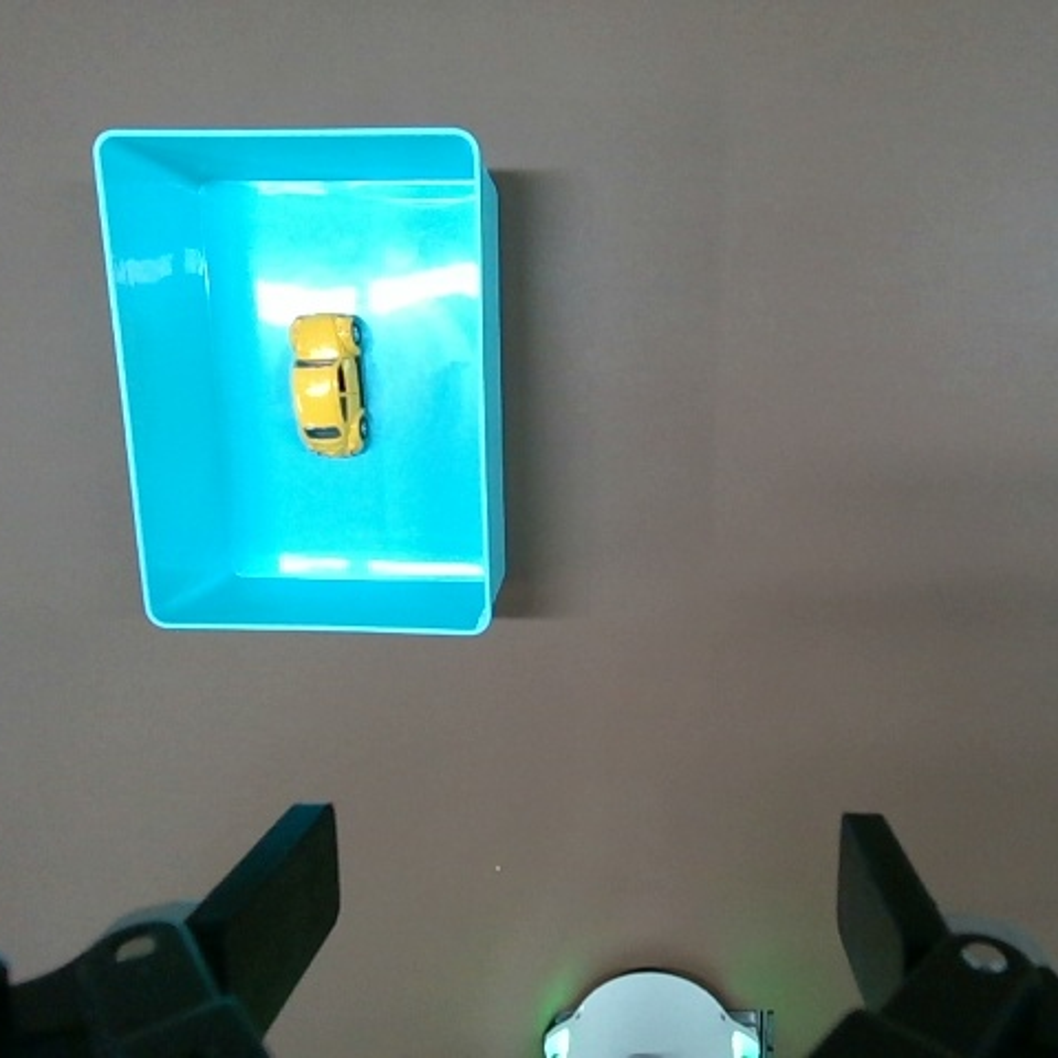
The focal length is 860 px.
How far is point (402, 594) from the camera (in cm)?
64.1
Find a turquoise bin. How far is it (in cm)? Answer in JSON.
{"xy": [236, 232], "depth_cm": 62.6}
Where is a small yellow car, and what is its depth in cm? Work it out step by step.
Pixel: (325, 340)
Edge pixels: (324, 313), (332, 454)
Span in the image = sqrt((332 - 324)^2 + (454 - 313)^2) = 141 px
True span: about 10.1 cm
Distance = focal length * true span / span in the image = 860 * 10.1 / 141 = 61.6 cm
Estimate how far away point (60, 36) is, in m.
0.600
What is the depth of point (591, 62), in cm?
59.4
